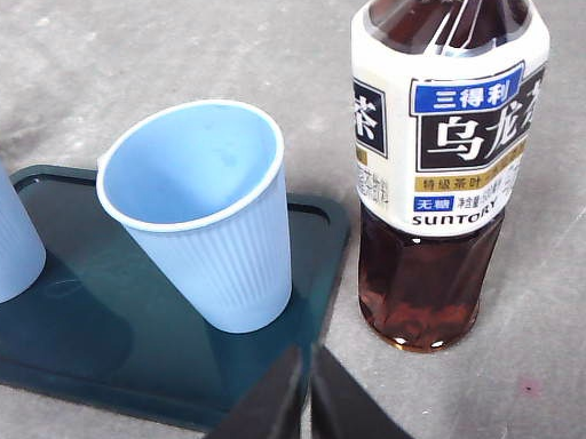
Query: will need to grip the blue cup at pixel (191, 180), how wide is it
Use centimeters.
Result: About 7.8 cm
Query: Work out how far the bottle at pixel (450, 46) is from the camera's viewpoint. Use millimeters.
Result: About 148 mm
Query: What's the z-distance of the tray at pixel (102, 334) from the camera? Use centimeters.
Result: About 30.6 cm
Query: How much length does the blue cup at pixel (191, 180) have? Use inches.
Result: About 4.3 in
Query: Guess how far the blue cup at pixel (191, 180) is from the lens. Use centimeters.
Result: About 28.1 cm
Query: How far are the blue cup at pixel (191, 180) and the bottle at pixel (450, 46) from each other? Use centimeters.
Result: About 17.0 cm
